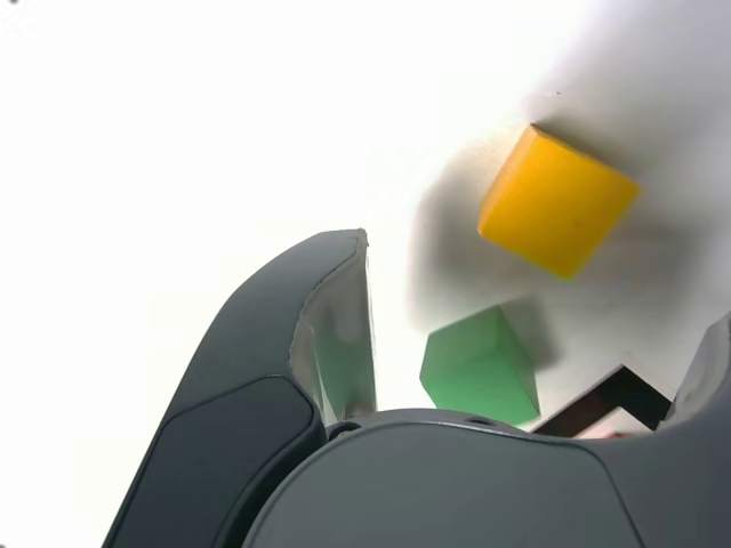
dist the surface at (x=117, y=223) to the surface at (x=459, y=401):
212 millimetres
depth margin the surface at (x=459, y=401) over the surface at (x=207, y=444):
132 millimetres
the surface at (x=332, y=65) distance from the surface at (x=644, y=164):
136 millimetres
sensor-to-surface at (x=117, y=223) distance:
256 millimetres
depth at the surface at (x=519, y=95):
180 millimetres
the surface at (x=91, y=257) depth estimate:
271 millimetres
